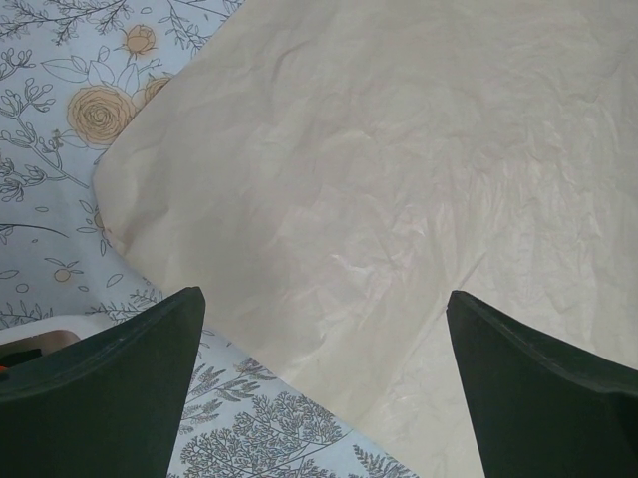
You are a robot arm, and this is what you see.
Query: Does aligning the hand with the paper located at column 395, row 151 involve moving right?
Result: yes
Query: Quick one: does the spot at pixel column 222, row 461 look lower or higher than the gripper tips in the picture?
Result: lower
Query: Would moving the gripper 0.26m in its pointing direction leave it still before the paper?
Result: no
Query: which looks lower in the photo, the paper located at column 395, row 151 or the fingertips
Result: the fingertips
